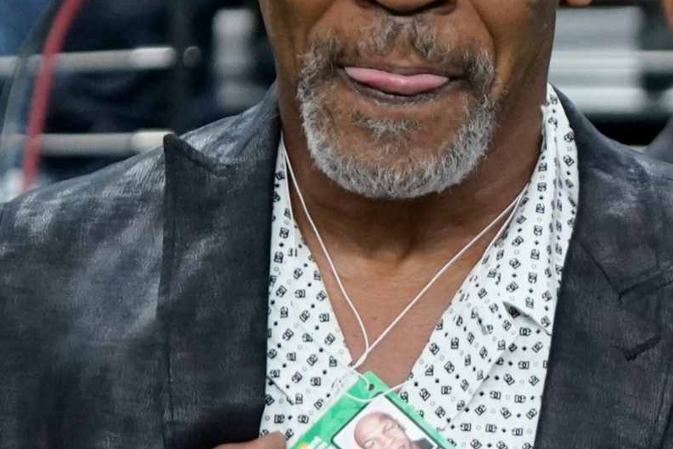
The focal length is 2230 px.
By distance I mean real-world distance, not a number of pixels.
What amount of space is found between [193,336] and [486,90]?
39cm

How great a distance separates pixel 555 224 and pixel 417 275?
0.53ft

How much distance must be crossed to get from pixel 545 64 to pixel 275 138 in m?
0.31

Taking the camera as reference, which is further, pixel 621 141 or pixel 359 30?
pixel 621 141

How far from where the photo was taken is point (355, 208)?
7.97 ft

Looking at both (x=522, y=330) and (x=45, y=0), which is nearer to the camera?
(x=522, y=330)

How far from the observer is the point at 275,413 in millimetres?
2313

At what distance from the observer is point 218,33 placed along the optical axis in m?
5.32

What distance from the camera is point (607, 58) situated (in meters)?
5.42

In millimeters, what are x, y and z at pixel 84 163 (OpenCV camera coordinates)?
(-604, -146, 5410)

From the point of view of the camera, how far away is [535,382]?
2308 millimetres

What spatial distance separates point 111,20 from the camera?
514 cm

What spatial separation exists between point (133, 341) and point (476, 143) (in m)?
0.41

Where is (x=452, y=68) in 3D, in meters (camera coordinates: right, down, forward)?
(0.12, -0.16, 2.30)

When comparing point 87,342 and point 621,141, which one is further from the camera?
point 621,141

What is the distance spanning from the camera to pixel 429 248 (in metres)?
2.44

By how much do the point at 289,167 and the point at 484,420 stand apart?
38cm

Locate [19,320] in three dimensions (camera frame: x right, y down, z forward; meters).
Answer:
(-0.33, 0.10, 2.35)

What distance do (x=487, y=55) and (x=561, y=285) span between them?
25cm

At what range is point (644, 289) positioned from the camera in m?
2.30

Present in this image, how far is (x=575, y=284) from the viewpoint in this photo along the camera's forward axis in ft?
7.59
